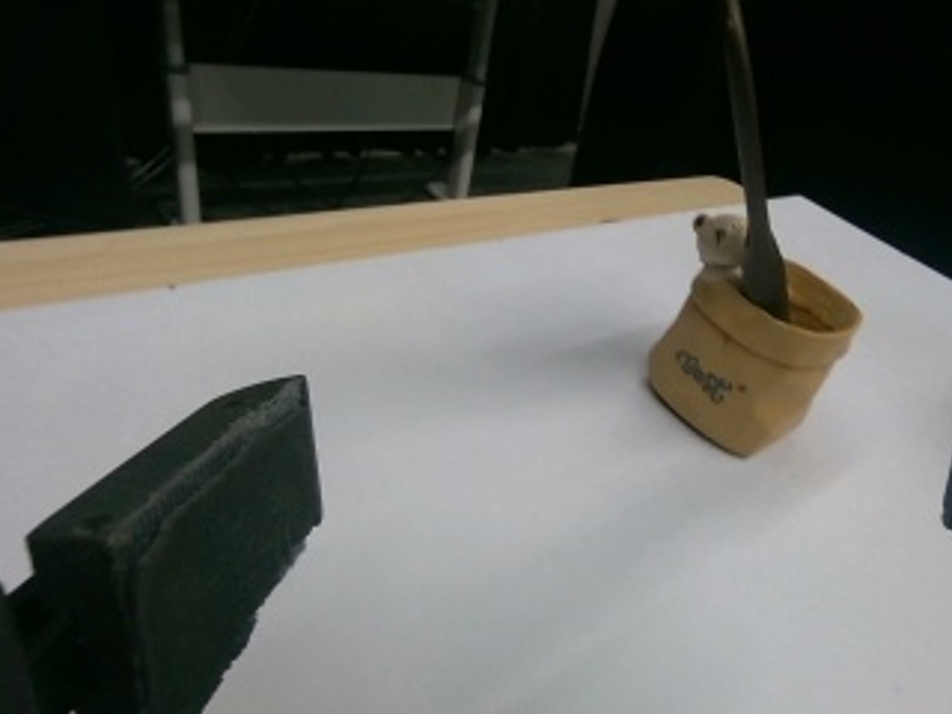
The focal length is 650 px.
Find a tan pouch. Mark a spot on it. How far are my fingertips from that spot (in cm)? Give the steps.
Where the fingertips would meet: pixel (629, 399), depth ≈ 11.4 cm
Tan pouch: pixel (739, 364), depth ≈ 29.3 cm
Forward = object depth - fingertip depth = 29.3 - 11.4 = 17.9 cm
Right of the fingertips ≈ 6.5 cm
Down from the fingertips ≈ -0.4 cm
Straight-line distance = sqrt(forward^2 + right^2 + down^2) = sqrt(17.9^2 + 6.5^2 + (-0.4)^2) = 19.0 cm
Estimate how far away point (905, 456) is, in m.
0.355
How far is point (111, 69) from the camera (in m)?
1.100
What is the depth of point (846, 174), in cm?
132.9
